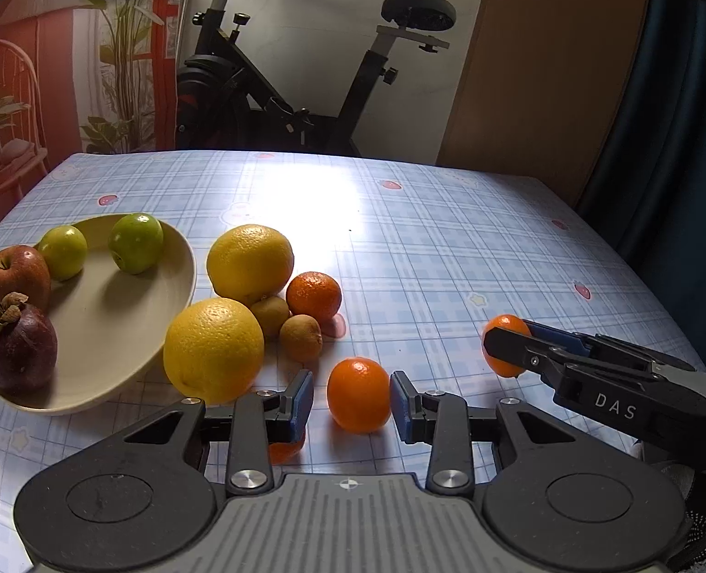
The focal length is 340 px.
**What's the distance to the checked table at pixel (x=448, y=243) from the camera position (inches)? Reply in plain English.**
The range from the camera to the checked table at pixel (x=448, y=243) is 13.5 inches.

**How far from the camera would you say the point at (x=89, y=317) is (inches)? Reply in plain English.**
The estimated depth of the point at (x=89, y=317) from the camera is 7.6 inches.

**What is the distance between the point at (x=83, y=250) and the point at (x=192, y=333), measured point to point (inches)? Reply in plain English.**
The point at (x=192, y=333) lies at a distance from the point at (x=83, y=250) of about 6.5 inches.

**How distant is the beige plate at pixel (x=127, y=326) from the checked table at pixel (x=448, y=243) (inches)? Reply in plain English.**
Between the checked table at pixel (x=448, y=243) and the beige plate at pixel (x=127, y=326), the distance is 11.8 inches.

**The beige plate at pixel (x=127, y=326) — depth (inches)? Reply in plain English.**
The beige plate at pixel (x=127, y=326) has a depth from the camera of 7.8 inches.

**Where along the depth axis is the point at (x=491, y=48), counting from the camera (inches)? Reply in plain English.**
Along the camera's viewing axis, the point at (x=491, y=48) is 18.4 inches out.

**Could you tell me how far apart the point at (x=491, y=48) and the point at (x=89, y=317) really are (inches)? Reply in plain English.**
The distance from the point at (x=491, y=48) to the point at (x=89, y=317) is 27.0 inches.

